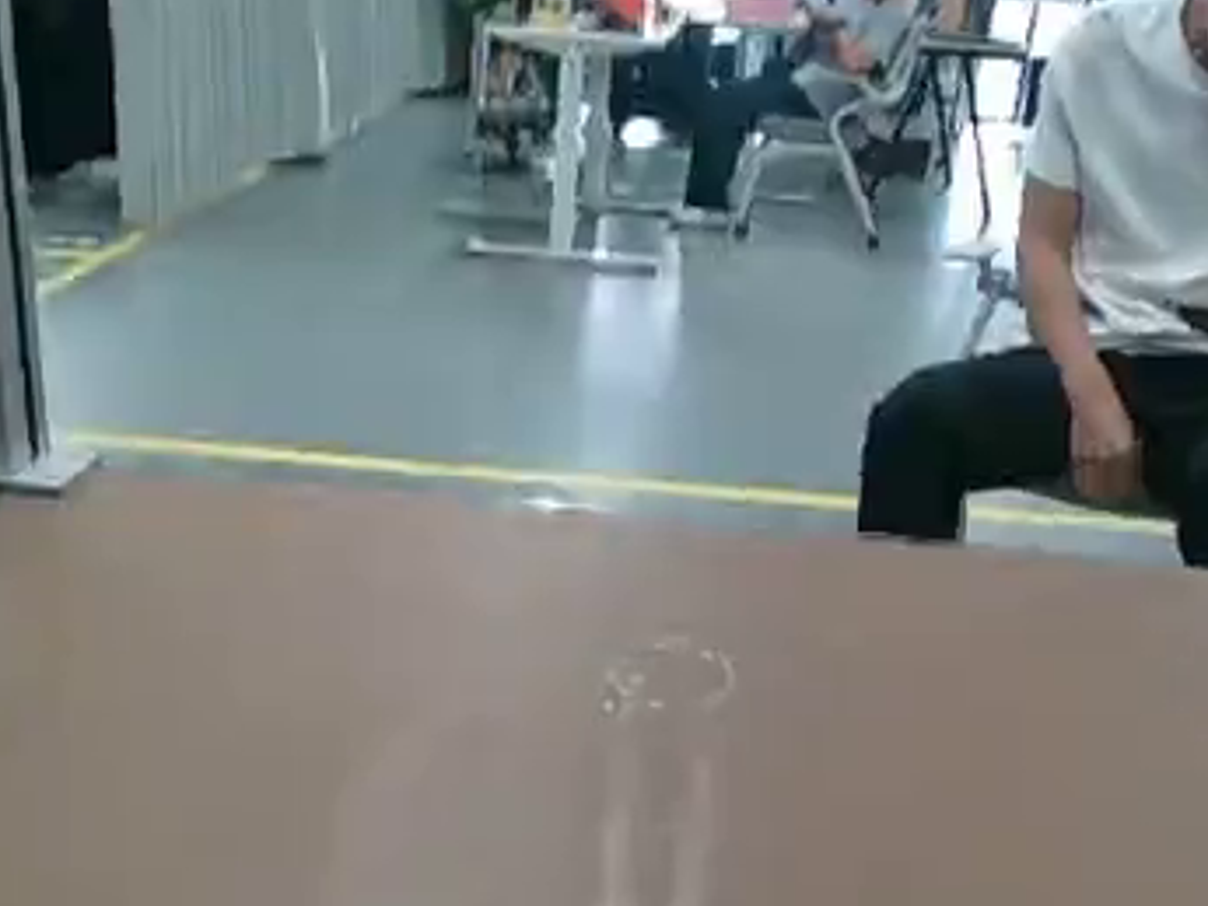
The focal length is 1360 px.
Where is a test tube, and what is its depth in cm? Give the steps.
Pixel: (667, 690)
Edges: (599, 885), (704, 890)
Apparent size = √((704 − 599)² + (890 − 885)²) = 105 px
Actual size ≈ 1.5 cm
Distance = focal length × actual size / apparent size = 1360 × 1.5 / 105 = 19.4 cm
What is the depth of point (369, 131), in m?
6.82
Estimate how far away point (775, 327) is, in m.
3.95
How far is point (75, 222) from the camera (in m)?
4.65
